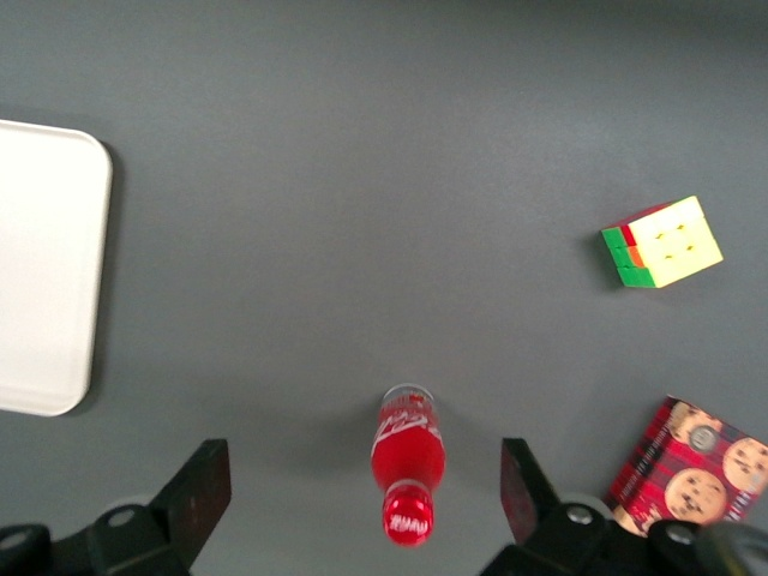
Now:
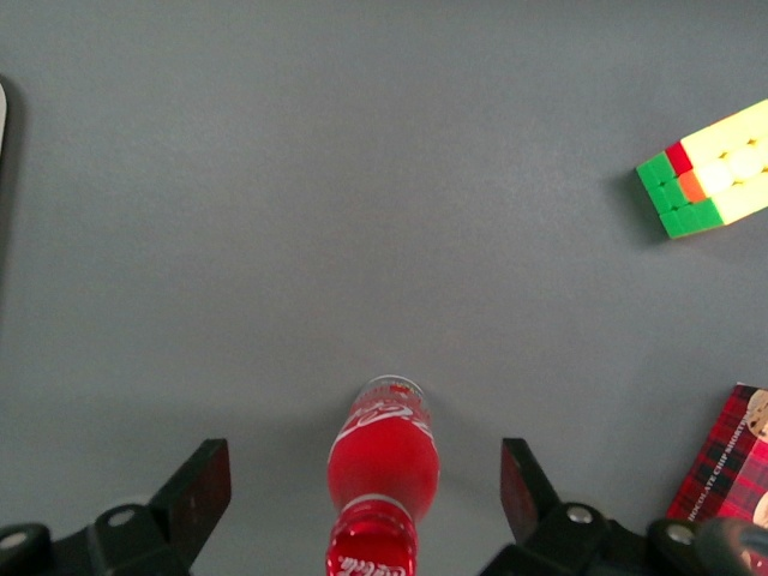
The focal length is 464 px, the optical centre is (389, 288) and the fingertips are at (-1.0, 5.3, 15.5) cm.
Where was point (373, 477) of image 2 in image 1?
[405, 468]
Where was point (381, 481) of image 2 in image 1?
[410, 470]
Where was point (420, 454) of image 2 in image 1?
[433, 451]
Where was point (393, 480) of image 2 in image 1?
[417, 469]
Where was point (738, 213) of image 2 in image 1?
[668, 279]
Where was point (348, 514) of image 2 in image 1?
[392, 493]
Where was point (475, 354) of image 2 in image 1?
[472, 369]
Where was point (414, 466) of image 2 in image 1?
[430, 459]
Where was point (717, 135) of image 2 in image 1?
[656, 220]
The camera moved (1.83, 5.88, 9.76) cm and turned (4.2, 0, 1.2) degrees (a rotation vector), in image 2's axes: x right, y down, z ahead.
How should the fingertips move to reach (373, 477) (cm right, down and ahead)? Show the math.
Same point in image 1: (405, 468)
Lens distortion: small
Corrected for the turn = (405, 468) rotated by (-4.2, 0, -1.2) degrees = (410, 508)
Parallax in x = 410 - 373 = 37 px
Pixels from centre = 410 - 389 = 21 px
Depth = (focal length · move right - pixels from centre · move ahead) / parallax = (464 · 1.83 - 21 · 9.76) / 37 = (849.12 - 204.96) / 37 = 644.16 / 37 = 17.4 cm
Right of the camera = (x - centre x) · depth / focal length = (373 - 389) · 17.4 / 464 = -0.6 cm
Down from the camera = (y - centre y) · depth / focal length = (477 - 288) · 17.4 / 464 = 7.1 cm
From the fingertips = (right, down, depth) - fingertips = (-0.6, 7.1, 17.4) - (-1.0, 5.3, 15.5) = (0.4, 1.8, 1.9) cm
Would closing now pinch that exact spot? no
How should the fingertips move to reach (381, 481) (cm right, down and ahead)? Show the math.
Same point in image 1: (410, 470)
Lens distortion: small
Corrected for the turn = (410, 470) rotated by (-4.2, 0, -1.2) degrees = (415, 510)
Parallax in x = 415 - 381 = 34 px
Pixels from centre = 415 - 389 = 26 px
Depth = (focal length · move right - pixels from centre · move ahead) / parallax = (464 · 1.83 - 26 · 9.76) / 34 = (849.12 - 253.76) / 34 = 595.36 / 34 = 17.5 cm
Right of the camera = (x - centre x) · depth / focal length = (381 - 389) · 17.5 / 464 = -0.3 cm
Down from the camera = (y - centre y) · depth / focal length = (481 - 288) · 17.5 / 464 = 7.3 cm
From the fingertips = (right, down, depth) - fingertips = (-0.3, 7.3, 17.5) - (-1.0, 5.3, 15.5) = (0.7, 2.0, 2.0) cm
Would closing now pinch that exact spot? no
